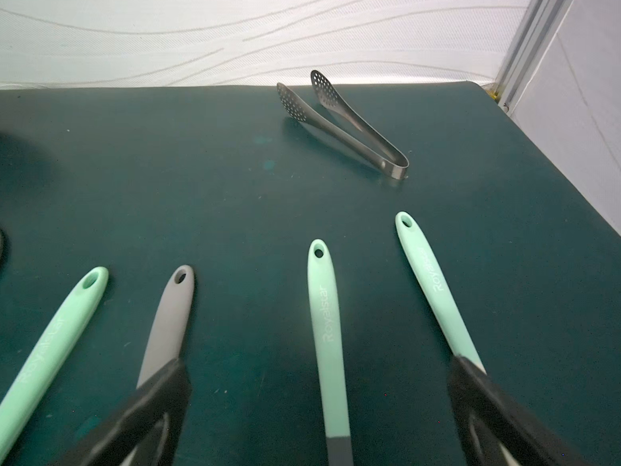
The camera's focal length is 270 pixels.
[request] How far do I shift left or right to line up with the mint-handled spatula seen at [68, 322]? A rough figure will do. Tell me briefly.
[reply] About 6 in to the left, I think.
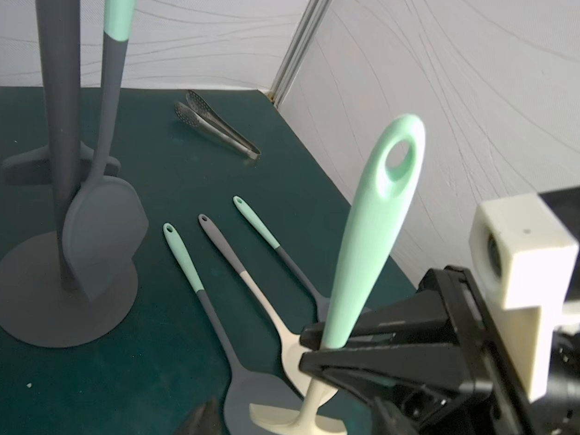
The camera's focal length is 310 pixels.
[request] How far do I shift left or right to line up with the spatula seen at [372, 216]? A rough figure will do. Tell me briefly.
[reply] About 1 in to the right, I think.
